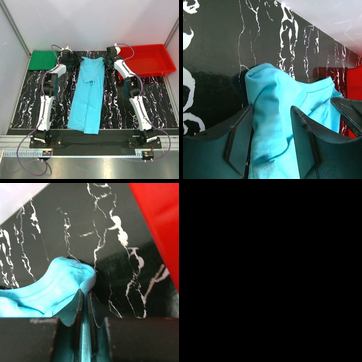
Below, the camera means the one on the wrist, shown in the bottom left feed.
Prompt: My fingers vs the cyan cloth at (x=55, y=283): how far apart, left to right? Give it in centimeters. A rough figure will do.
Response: 3 cm left.

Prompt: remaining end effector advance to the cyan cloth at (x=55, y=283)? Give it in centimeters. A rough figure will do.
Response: 2 cm.

